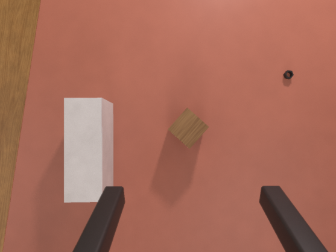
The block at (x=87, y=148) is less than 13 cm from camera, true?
Nope.
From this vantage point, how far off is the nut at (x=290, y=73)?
Depth: 27.7 cm.
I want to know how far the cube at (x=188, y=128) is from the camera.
Estimated at 24.6 cm.
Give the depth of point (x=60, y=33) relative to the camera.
Maybe 28.3 cm.
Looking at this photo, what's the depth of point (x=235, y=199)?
Somewhere near 27.5 cm.
